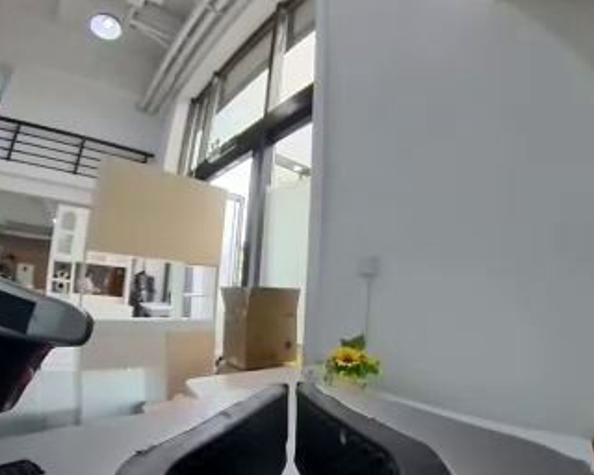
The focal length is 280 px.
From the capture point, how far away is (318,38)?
1724 millimetres

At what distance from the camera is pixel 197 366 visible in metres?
1.90

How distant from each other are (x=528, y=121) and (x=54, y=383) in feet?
10.92

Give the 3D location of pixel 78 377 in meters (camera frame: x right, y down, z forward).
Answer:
(-1.377, 0.877, 1.361)

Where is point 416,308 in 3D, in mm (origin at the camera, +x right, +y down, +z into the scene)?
(453, 267, 990)

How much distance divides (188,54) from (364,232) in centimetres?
452.6

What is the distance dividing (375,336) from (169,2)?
5275 millimetres

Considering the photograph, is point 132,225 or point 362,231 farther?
point 132,225

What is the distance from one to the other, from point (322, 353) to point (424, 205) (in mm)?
832

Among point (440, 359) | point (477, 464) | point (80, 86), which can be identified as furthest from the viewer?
point (80, 86)

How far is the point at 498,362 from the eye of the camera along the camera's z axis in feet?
2.40

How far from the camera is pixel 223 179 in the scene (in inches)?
129.56

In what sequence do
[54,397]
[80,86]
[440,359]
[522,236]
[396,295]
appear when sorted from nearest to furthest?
[522,236]
[440,359]
[396,295]
[54,397]
[80,86]

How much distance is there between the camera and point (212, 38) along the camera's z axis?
3517 millimetres

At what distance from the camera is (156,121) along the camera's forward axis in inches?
204.02

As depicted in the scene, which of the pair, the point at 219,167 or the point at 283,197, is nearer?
the point at 283,197

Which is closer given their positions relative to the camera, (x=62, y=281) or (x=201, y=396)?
(x=201, y=396)

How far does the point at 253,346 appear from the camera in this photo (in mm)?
1289

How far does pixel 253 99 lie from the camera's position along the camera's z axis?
3002 mm

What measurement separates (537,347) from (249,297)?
3.784 ft

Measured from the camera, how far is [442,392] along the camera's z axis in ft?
2.75

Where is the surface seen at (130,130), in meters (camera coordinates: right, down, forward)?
(-3.235, -2.127, 4.811)

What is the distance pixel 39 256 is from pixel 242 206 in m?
3.59
